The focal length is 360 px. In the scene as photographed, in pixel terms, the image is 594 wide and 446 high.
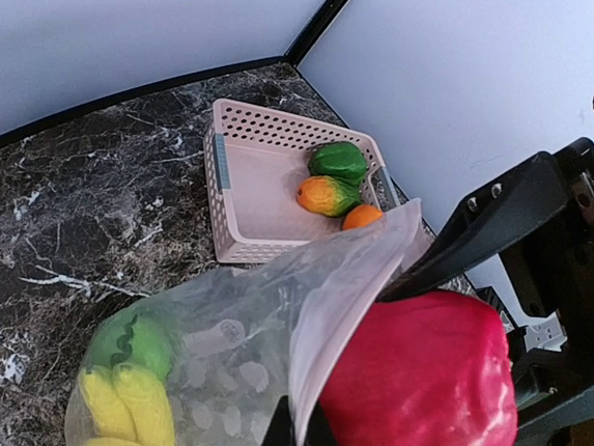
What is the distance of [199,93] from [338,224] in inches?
12.34

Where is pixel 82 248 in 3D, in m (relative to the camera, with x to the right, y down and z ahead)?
(-0.237, 0.029, 0.344)

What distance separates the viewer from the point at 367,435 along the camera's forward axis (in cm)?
8.6

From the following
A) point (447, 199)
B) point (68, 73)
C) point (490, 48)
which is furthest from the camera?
point (447, 199)

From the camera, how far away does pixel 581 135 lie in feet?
1.649

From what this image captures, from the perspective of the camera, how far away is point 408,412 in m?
0.085

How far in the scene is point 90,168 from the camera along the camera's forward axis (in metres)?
0.388

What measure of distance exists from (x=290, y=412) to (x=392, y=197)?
507mm

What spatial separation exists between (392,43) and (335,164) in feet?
1.072

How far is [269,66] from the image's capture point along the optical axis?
68.9 centimetres

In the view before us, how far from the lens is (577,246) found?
4.27 inches

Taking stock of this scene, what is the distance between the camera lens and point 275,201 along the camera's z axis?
20.39 inches

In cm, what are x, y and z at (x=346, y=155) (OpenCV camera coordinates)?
(8.0, -10.9, 56.2)

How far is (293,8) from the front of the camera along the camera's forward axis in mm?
619

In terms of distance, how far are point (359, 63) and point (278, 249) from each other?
510 millimetres

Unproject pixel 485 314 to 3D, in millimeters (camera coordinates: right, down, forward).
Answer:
(57, 28, 95)

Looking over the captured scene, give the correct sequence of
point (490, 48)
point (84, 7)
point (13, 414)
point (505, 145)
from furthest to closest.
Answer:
1. point (505, 145)
2. point (490, 48)
3. point (84, 7)
4. point (13, 414)

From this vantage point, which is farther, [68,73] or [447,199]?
[447,199]

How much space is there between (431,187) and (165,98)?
22.35 inches

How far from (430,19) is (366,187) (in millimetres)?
365

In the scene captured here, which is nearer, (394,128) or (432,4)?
(432,4)

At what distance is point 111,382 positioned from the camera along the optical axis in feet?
0.693

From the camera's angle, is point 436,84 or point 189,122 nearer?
point 189,122
